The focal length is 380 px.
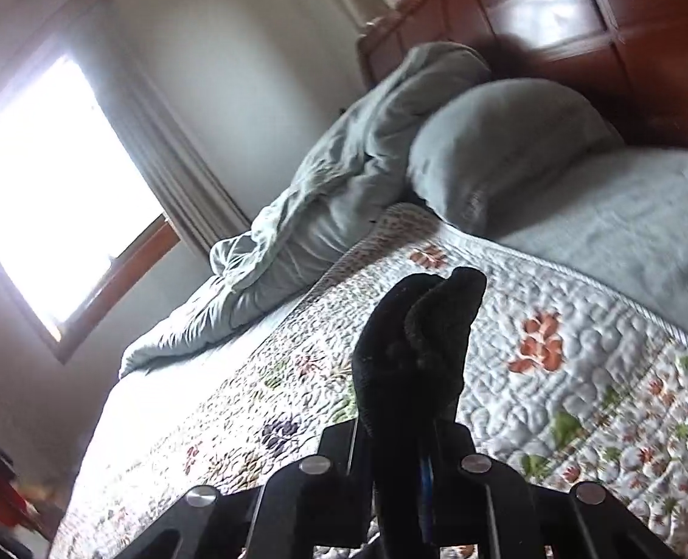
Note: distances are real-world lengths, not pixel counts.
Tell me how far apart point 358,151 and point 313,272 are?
0.31m

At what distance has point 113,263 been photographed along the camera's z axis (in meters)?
2.14

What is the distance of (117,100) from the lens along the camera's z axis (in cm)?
172.3

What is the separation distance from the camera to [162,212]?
196.6 cm

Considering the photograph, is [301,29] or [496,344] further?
[301,29]

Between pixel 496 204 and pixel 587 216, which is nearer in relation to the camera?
pixel 587 216

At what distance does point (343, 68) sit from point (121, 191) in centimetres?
159.8

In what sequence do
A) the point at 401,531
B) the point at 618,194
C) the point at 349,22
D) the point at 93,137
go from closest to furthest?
the point at 401,531, the point at 618,194, the point at 349,22, the point at 93,137

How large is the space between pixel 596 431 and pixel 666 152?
1.649 feet

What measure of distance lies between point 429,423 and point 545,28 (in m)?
0.85

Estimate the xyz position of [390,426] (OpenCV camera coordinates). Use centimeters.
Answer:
(1.2, 3.9, 9.4)

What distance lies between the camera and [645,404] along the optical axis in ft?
0.69

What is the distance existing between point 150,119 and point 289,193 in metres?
1.46

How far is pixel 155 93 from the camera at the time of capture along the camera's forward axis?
1789 millimetres

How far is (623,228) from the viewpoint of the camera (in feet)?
1.21

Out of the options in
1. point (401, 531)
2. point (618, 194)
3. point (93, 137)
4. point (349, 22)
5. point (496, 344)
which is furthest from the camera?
point (93, 137)

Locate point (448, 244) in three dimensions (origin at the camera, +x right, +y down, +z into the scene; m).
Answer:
(0.179, -0.061, 0.626)

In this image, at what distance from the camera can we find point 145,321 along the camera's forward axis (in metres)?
2.19

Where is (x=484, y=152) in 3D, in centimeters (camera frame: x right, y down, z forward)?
(22.7, -21.4, 56.3)

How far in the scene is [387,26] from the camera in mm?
1214

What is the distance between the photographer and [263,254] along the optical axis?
0.96m

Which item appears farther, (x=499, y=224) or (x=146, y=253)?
(x=146, y=253)

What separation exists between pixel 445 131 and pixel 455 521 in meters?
0.67
